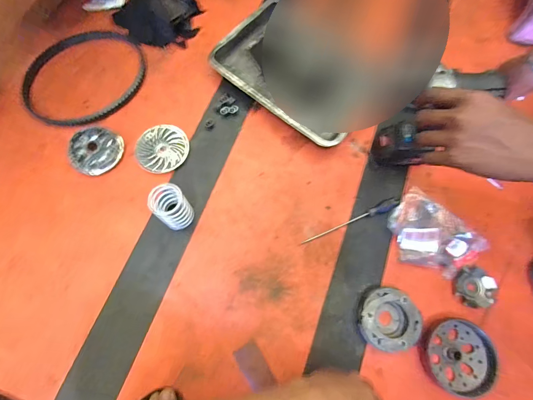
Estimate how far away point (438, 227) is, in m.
0.602
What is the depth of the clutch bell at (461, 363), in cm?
56.0
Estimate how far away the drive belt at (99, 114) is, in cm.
71.5
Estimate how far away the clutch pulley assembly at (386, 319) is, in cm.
57.3
